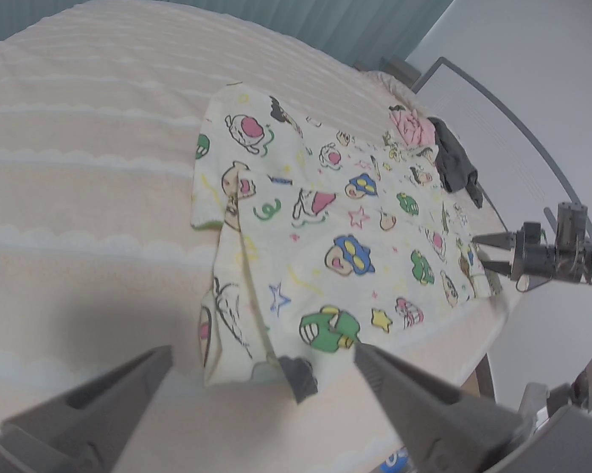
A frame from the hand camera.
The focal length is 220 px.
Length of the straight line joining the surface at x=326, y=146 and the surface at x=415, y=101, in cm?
112.8cm
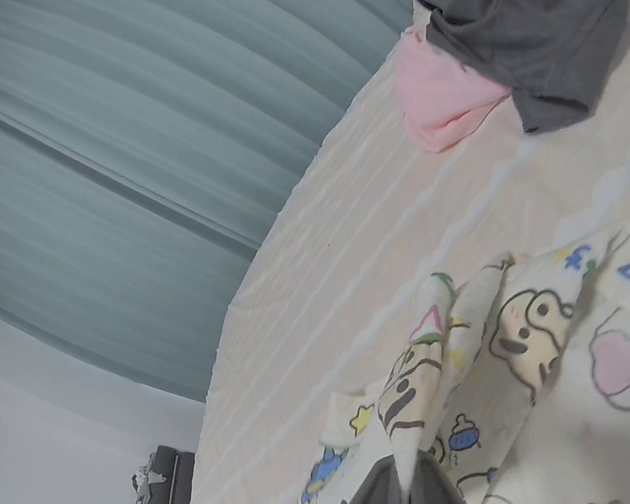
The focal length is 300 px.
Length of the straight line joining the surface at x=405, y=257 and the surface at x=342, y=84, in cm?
129.1cm
